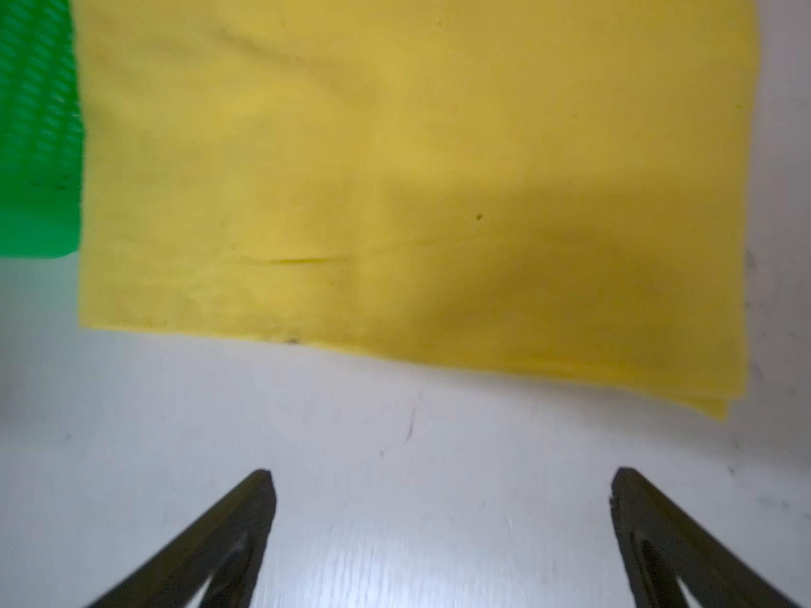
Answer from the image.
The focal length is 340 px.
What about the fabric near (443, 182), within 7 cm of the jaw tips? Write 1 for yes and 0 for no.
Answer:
0
